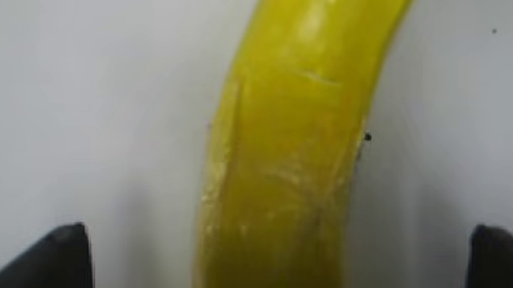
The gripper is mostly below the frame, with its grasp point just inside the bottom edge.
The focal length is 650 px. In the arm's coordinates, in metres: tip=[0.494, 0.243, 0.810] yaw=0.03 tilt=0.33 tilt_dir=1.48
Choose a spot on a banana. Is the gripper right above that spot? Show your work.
Banana: pixel (317, 148)
Going straight down, the gripper lands at: (275, 250)
Error right in the image ≈ 0.010 m
Error up in the image ≈ 0.022 m
Image right, in the arm's axes = (cos(yaw), sin(yaw)) = (cos(0.03), sin(0.03)) = (1.000, 0.030)
Image up, in the arm's axes = (-sin(yaw), cos(yaw)) = (-0.030, 1.000)
Move = error right × image right + error up × image up = 0.010 × (1.000, 0.030) + 0.022 × (-0.030, 1.000) = (0.009, 0.022) m
Target = tip + move = (0.494, 0.243) + (0.009, 0.022) = (0.503, 0.265) m
Distance to move = √(0.009² + 0.022²) = 0.024 m
Lined up (within 0.02 m)? 0.024 ≥ 0.02, so no
